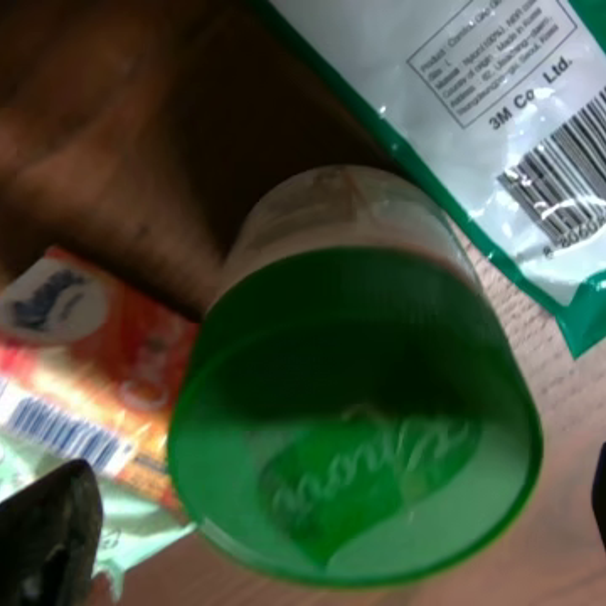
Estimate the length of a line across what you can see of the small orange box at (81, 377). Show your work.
Real size ≈ 4.9 cm
Edges: (49, 449), (124, 285)
Apparent size = √((124 - 49)² + (449 - 285)²) = 180 px
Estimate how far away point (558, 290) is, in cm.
16.0
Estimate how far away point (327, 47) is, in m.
0.132
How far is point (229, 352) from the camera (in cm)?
8.5
